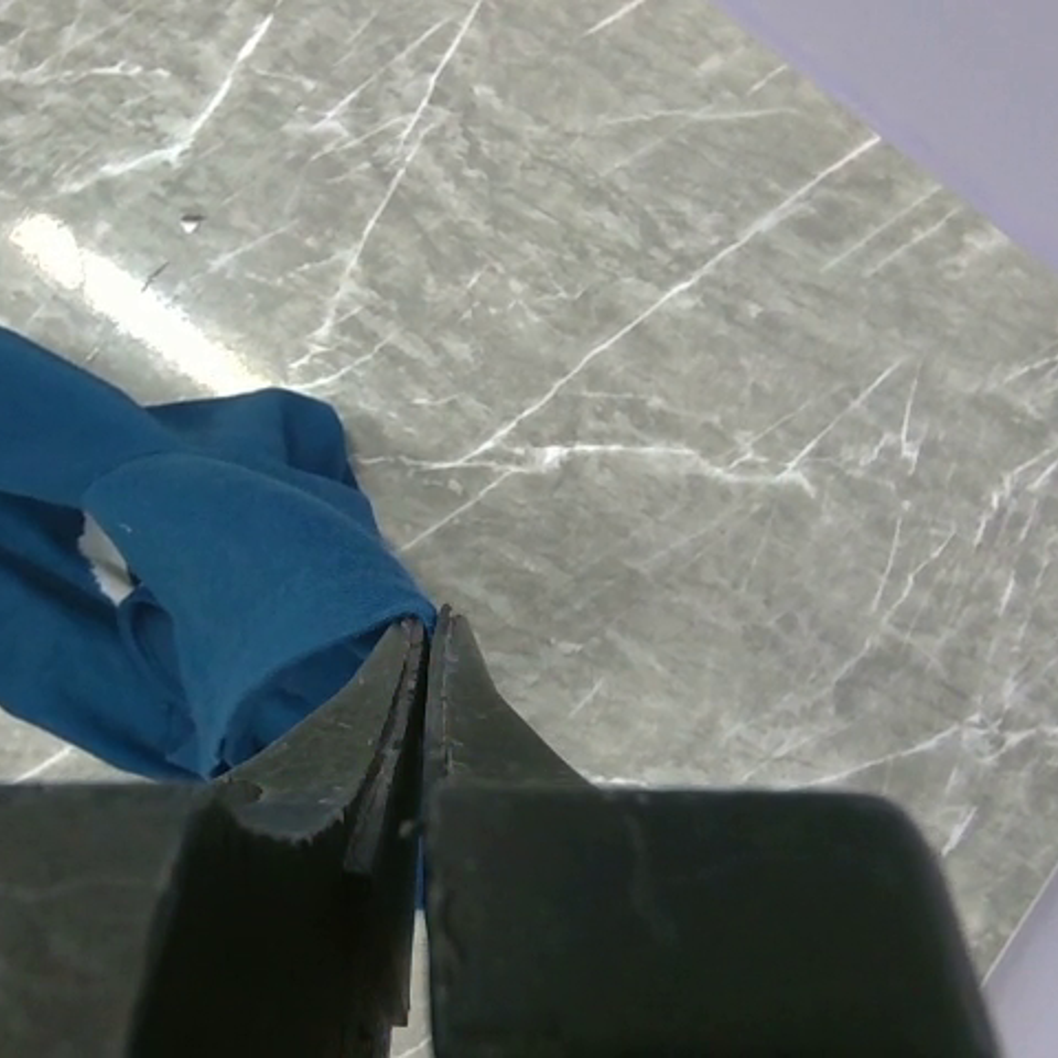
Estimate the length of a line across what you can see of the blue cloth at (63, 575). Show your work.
True size: about 17.1 cm
Endpoints: (32, 722), (105, 384)
Size in pixels = sqrt((105 - 32)^2 + (722 - 384)^2) = 346 px
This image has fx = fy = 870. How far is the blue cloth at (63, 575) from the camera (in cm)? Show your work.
Depth = focal length * true size / size in pixels = 870 * 17.1 / 346 = 43.0 cm
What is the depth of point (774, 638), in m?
0.479
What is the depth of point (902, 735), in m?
0.481
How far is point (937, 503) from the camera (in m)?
0.492
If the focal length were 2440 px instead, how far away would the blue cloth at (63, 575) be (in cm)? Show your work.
Depth = focal length * true size / size in pixels = 2440 * 17.1 / 346 = 120.6 cm
